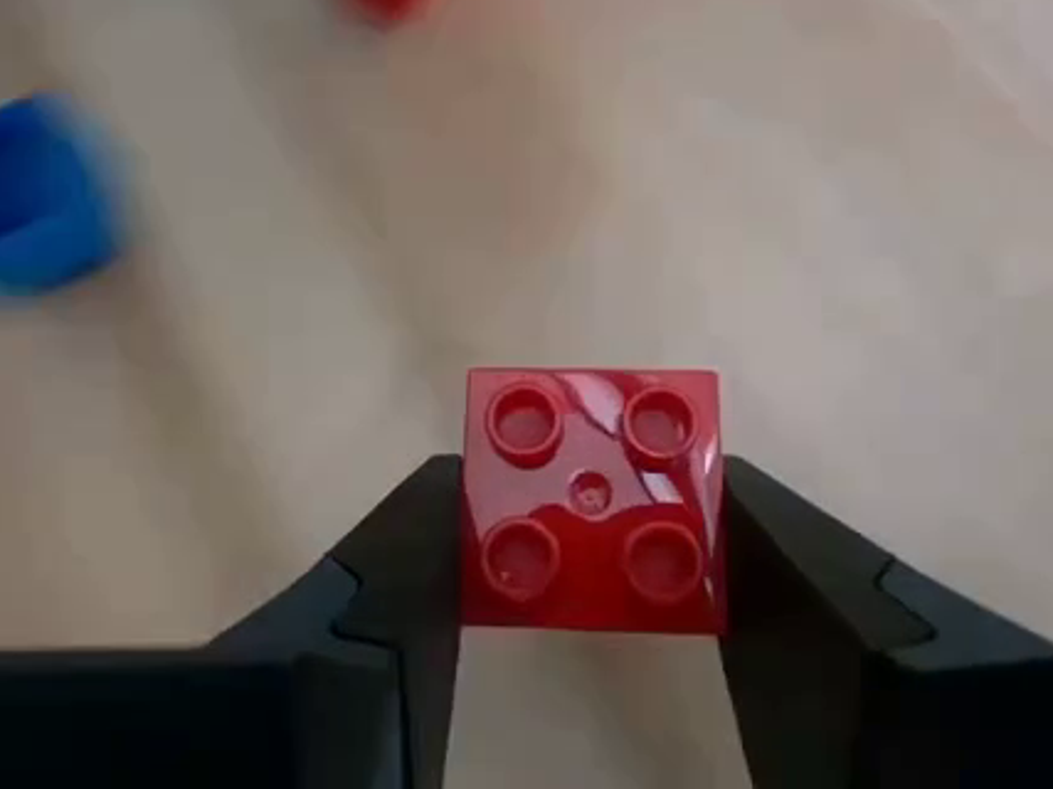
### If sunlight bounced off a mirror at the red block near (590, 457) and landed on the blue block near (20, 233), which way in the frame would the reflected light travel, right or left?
left

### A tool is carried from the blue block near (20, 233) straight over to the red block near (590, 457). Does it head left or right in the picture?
right

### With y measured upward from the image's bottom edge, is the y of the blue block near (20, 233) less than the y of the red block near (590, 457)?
no

